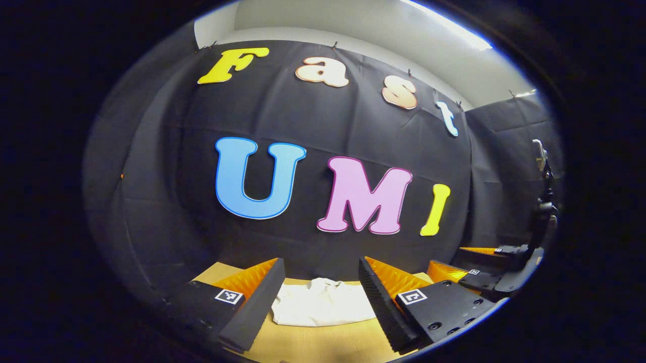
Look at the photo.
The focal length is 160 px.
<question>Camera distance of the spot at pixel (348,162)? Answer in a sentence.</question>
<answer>From where the picture was taken, the spot at pixel (348,162) is about 60.1 centimetres away.</answer>
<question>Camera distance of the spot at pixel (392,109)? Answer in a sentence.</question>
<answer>From where the picture was taken, the spot at pixel (392,109) is about 62.4 centimetres away.</answer>
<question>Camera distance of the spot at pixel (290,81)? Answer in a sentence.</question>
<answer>From where the picture was taken, the spot at pixel (290,81) is about 56.9 centimetres away.</answer>
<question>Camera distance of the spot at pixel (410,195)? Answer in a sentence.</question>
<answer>From where the picture was taken, the spot at pixel (410,195) is about 63.4 centimetres away.</answer>
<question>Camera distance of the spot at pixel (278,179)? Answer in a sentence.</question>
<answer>From where the picture was taken, the spot at pixel (278,179) is about 57.6 centimetres away.</answer>
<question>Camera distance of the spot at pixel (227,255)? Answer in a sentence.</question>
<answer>From where the picture was taken, the spot at pixel (227,255) is about 59.9 centimetres away.</answer>
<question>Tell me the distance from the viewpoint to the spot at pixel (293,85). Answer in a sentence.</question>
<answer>In camera coordinates, the spot at pixel (293,85) has a depth of 57.1 centimetres.</answer>
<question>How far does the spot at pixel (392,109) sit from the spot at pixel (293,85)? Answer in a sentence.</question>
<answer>As the crow flies, the spot at pixel (293,85) to the spot at pixel (392,109) is 46.8 centimetres.</answer>
